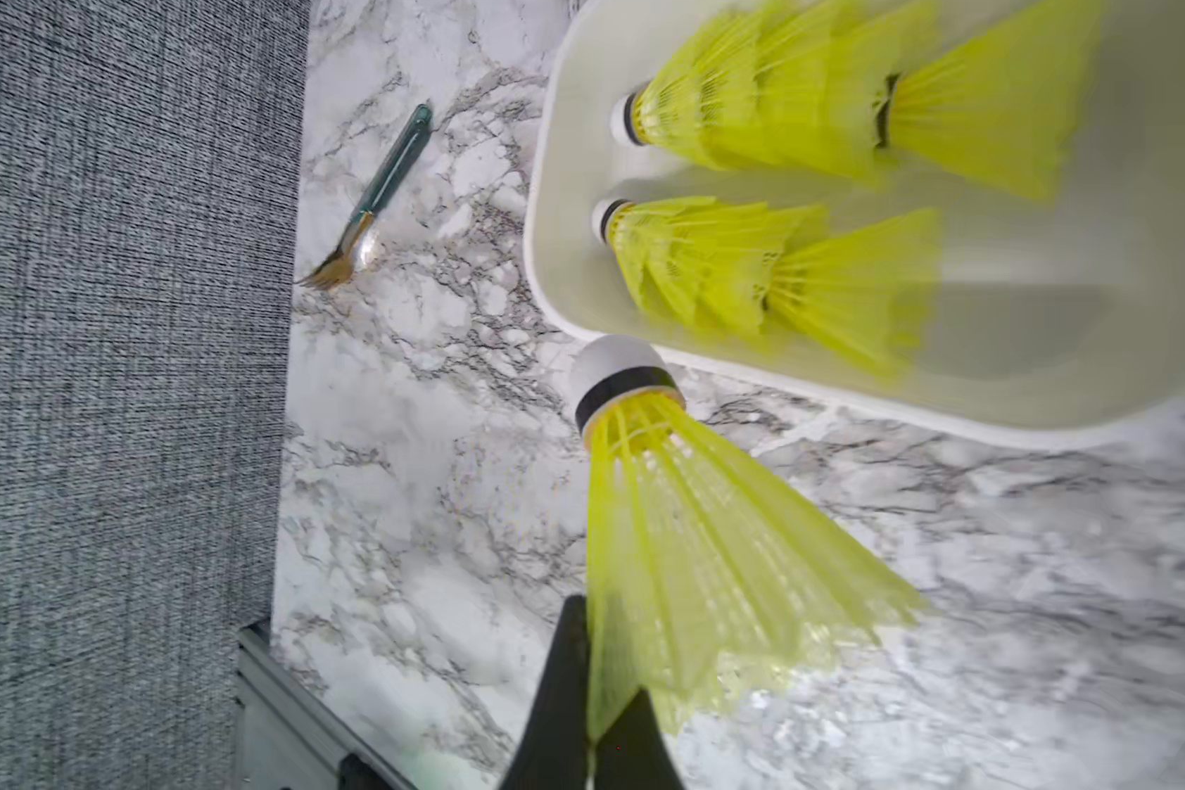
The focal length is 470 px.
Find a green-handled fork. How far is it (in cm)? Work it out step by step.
Position in the image: (334, 269)
Endpoints: (319, 287), (431, 120)
Span in pixels = sqrt((431 - 319)^2 + (287 - 120)^2) = 201 px
Actual span: about 18.4 cm
Depth = focal length * actual span / span in pixels = 470 * 18.4 / 201 = 43.0 cm
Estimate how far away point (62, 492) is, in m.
0.420
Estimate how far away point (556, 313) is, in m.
0.232
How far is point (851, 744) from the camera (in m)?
0.218
